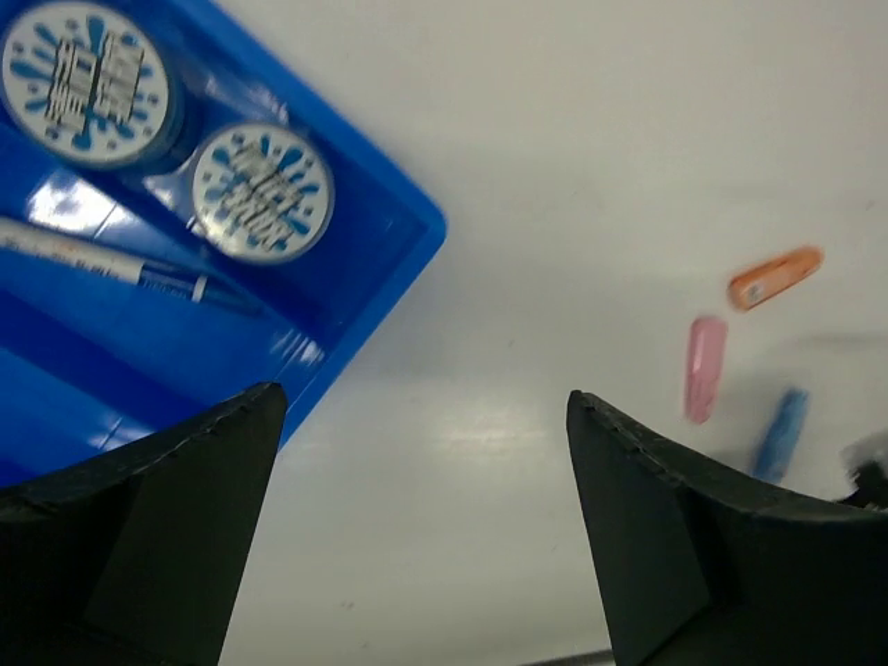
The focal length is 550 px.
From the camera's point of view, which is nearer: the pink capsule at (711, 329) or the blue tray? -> blue tray
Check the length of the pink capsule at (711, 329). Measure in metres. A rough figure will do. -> 0.09
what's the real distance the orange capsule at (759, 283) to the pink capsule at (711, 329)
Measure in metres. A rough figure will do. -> 0.05
